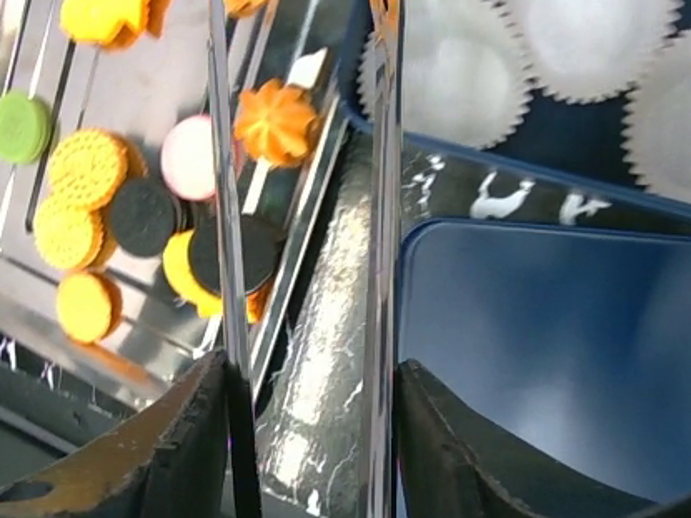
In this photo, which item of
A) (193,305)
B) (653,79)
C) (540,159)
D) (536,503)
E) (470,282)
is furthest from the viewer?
(193,305)

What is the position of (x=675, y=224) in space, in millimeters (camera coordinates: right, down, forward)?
(139, -15, 280)

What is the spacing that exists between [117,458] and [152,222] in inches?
11.33

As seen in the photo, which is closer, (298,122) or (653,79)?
(653,79)

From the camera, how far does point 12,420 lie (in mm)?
434

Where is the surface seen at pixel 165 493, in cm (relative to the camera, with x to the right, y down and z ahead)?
(-2.4, 3.1, 8.3)

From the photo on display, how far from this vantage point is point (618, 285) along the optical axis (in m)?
0.288

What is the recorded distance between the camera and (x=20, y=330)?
406mm

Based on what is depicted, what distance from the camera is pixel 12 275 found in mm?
417

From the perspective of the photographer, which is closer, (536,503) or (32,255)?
(536,503)

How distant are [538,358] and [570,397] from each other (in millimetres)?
22

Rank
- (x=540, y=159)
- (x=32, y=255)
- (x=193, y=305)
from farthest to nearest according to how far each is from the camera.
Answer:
(x=32, y=255)
(x=193, y=305)
(x=540, y=159)

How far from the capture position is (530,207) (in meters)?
0.301

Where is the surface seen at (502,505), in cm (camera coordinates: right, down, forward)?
(1.6, 2.5, 6.5)

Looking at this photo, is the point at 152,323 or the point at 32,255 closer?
the point at 152,323

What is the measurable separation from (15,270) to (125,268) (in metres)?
0.090

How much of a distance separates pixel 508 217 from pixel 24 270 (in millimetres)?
304

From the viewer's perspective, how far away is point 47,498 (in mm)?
67

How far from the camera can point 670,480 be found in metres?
0.282

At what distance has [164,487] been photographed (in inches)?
3.24

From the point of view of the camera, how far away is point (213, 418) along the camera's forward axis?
0.116 meters

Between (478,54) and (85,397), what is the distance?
302 millimetres

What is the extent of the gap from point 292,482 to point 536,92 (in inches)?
9.05
